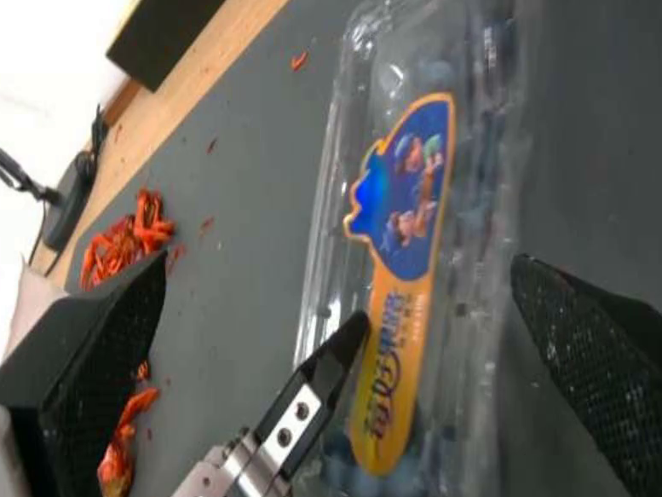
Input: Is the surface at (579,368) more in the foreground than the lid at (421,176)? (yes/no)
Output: Yes
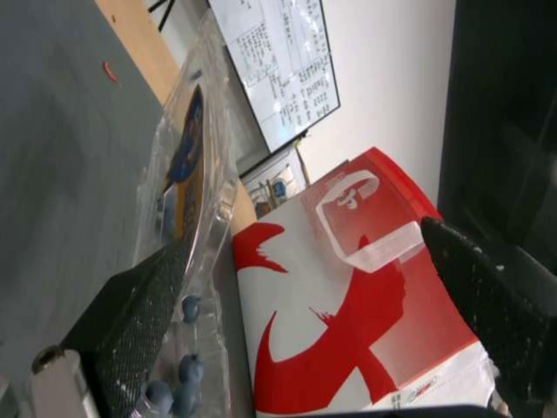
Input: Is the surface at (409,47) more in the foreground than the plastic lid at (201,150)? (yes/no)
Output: No
